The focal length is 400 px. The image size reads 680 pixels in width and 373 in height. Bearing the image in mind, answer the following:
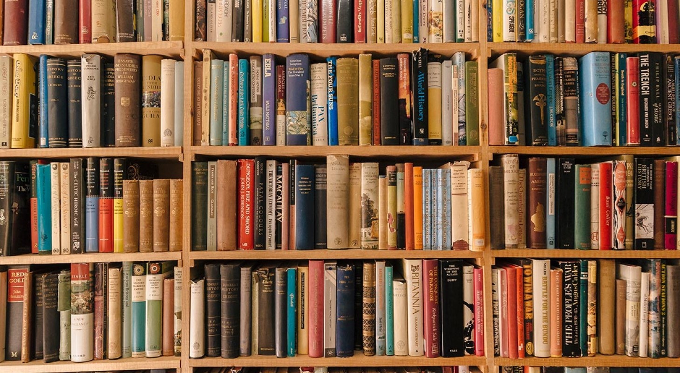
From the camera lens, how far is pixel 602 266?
1.20 meters

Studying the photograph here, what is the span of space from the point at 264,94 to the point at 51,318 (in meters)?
0.91

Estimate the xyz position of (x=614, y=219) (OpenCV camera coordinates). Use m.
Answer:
(0.80, 0.10, 1.17)

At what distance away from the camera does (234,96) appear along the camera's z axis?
1210mm

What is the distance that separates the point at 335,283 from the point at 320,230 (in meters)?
0.16

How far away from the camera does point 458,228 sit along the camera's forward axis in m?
1.18

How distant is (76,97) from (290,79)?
641 mm

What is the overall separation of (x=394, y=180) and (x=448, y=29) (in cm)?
49

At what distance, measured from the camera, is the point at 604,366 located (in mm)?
1173

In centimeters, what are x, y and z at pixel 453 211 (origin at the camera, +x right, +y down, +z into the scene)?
(33, 7, 118)

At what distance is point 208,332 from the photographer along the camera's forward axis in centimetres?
119

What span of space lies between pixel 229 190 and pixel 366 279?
0.49m

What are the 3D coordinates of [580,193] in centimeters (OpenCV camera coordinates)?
(70, 2, 118)

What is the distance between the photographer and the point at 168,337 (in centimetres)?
121

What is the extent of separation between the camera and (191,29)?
120 cm

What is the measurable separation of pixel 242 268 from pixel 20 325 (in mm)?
676

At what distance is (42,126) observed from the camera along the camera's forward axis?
1199 mm

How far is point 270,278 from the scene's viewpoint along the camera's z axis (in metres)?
1.20
